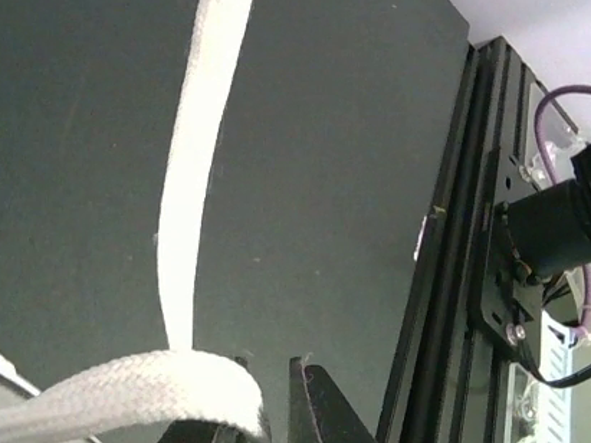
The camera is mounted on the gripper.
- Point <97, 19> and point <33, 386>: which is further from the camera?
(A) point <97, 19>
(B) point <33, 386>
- A
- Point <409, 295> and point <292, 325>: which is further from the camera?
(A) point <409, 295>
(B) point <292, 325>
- A
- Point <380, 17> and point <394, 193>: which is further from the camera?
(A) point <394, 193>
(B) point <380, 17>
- B
